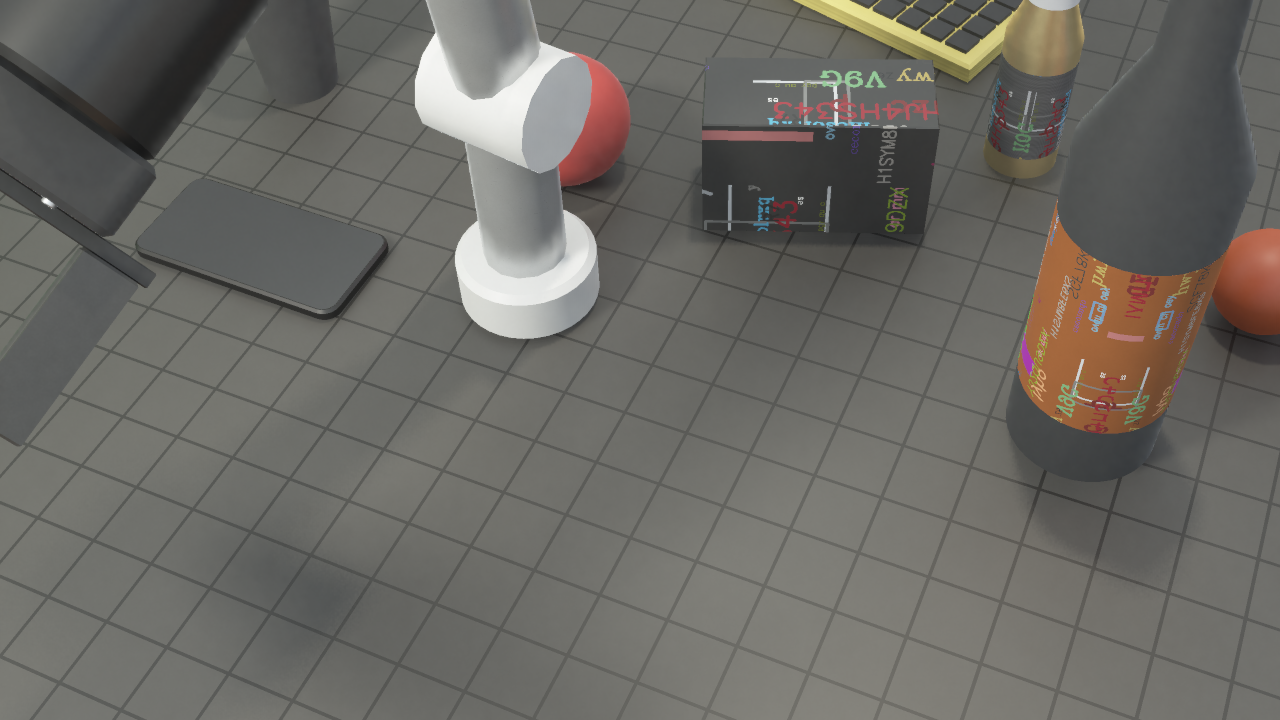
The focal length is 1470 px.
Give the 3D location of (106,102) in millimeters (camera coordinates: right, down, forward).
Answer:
(-163, -79, 449)

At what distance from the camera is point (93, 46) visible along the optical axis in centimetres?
44.4

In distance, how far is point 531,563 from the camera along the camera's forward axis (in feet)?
2.370

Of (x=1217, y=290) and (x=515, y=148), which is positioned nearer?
(x=515, y=148)

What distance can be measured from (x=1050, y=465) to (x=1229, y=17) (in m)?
0.262

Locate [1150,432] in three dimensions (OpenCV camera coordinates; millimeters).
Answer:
(250, 36, 723)

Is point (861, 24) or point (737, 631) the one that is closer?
point (737, 631)

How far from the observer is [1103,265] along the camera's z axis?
0.634 m

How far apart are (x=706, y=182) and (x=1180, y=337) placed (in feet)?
0.932

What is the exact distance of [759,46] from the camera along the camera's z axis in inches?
38.49

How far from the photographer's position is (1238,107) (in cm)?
58.8

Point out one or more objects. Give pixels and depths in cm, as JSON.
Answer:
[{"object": "phone", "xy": [263, 248], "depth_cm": 86.0}]

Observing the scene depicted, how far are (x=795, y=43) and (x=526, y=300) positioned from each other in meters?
0.306

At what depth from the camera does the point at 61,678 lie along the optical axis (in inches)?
27.19

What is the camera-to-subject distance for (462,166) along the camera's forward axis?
91.2 cm

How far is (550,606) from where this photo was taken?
0.706 metres

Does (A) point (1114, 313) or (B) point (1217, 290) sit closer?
(A) point (1114, 313)

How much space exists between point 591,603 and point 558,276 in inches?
7.40
